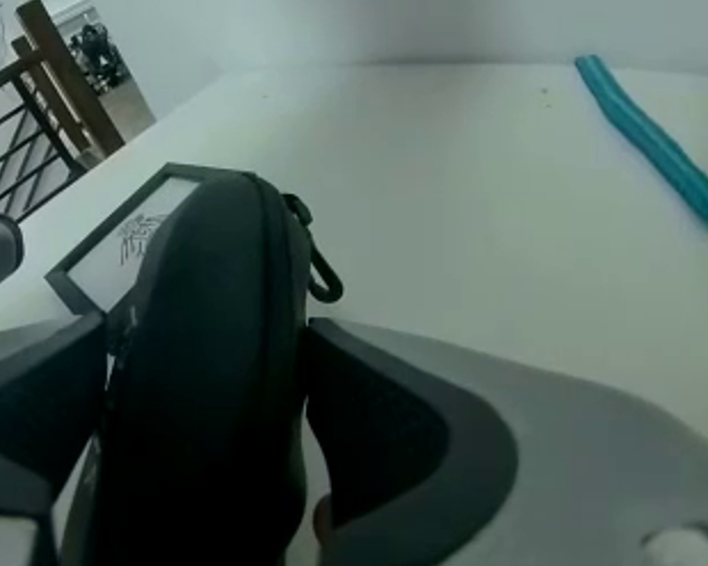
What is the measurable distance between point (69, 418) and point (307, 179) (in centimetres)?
19.9

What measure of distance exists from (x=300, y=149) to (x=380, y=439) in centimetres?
22.0

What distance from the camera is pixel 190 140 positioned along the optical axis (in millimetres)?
314

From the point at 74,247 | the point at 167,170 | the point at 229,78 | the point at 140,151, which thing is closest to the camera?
the point at 74,247

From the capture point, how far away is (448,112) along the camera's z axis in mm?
245

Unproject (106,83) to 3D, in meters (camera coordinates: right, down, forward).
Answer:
(-3.576, -2.863, 3.624)

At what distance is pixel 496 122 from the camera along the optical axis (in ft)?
0.743

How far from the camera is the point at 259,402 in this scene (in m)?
0.098

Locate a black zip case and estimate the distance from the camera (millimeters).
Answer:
(192, 425), 90 millimeters

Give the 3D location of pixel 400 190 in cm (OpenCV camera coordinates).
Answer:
(2.9, -5.3, 21.1)

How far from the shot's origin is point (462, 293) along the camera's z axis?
168 mm

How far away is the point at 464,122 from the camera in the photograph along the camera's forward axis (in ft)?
0.769

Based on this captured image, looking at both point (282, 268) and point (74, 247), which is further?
point (74, 247)

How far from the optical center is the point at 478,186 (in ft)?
0.657

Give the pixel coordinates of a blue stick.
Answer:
(652, 142)

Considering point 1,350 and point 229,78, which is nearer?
point 1,350

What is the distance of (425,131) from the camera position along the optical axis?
23.8 centimetres

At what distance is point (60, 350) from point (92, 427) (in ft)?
0.120

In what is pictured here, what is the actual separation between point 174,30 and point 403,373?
60.6cm
